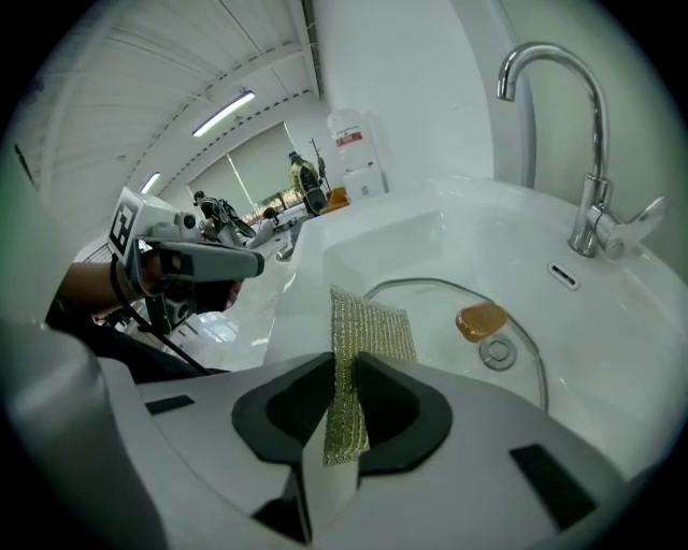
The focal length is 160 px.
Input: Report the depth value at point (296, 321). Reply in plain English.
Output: The camera is separated from point (296, 321) by 8 in.
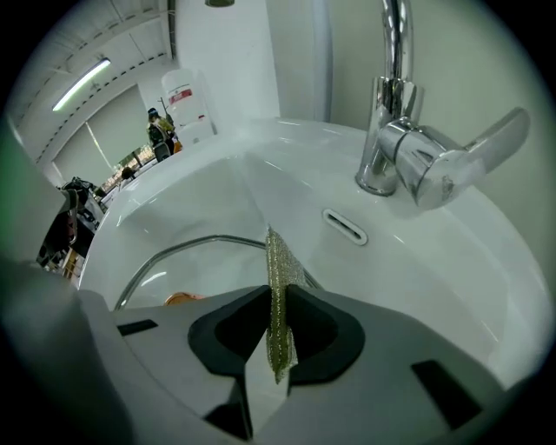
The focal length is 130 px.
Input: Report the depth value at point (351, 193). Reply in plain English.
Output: The camera is separated from point (351, 193) by 5 in.
